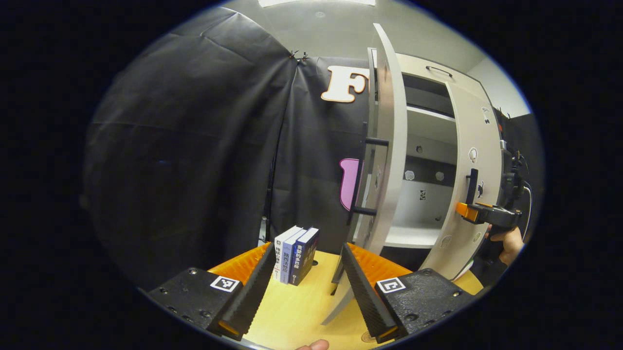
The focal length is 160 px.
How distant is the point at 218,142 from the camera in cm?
46.1

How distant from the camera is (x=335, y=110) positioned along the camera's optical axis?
71.9cm

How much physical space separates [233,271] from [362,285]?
3.46 inches

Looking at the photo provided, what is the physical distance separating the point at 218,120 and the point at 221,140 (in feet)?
0.270

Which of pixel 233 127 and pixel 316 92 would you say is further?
pixel 316 92

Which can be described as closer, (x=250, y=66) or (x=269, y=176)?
(x=250, y=66)

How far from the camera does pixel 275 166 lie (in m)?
0.753

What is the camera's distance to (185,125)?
1.078ft

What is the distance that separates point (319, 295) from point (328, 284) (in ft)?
0.281

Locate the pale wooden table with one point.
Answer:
(297, 311)

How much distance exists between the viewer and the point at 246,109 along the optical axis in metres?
0.524

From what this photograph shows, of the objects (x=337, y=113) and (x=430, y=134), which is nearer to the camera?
(x=430, y=134)

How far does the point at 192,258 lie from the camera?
0.411 m

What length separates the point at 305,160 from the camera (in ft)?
2.521

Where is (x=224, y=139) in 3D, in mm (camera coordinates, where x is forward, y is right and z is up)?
(478, -307, 155)

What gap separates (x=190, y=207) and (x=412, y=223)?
89.0 centimetres

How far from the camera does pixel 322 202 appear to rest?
30.00 inches

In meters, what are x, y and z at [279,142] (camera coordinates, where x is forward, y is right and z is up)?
(0.746, -0.156, 0.198)
